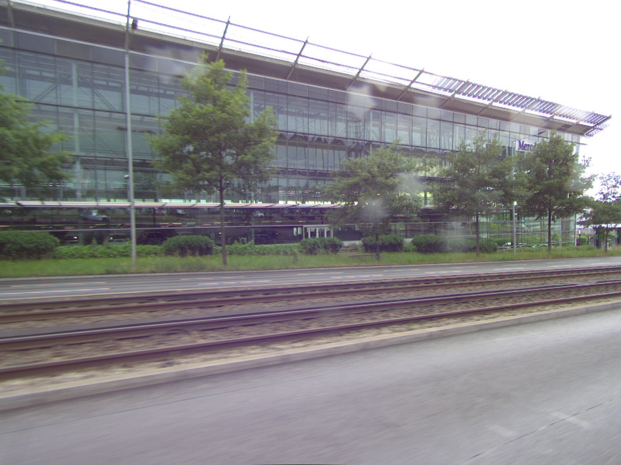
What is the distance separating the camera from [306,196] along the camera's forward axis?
41187 millimetres

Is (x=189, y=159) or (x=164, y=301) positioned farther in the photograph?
(x=189, y=159)

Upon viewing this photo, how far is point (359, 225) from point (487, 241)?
2334 centimetres

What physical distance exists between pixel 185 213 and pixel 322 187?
97.1 feet

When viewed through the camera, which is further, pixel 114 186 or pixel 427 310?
pixel 114 186

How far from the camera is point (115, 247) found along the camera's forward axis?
83.6 feet

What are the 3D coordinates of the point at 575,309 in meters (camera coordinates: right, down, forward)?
(5.47, 1.54, 8.01)

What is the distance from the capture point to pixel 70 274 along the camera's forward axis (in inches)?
686

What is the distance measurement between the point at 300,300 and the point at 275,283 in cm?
357

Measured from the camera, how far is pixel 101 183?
102 feet

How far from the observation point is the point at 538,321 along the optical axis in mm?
6761

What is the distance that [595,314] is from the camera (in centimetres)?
755

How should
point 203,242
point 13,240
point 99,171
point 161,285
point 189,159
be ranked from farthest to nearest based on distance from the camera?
point 99,171 → point 203,242 → point 13,240 → point 189,159 → point 161,285

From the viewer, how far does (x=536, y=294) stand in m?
11.1

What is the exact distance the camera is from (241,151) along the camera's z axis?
828 inches

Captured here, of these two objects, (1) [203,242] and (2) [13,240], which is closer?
(2) [13,240]

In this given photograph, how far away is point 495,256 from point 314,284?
2821 cm

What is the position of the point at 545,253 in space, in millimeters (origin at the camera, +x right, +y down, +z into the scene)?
(24027, 2074, 39533)

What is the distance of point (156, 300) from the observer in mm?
9336

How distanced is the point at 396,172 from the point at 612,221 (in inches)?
1428

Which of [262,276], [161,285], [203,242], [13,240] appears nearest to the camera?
[161,285]

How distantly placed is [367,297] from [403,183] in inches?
710

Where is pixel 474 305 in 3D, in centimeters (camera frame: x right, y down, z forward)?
(347, 149, 815)
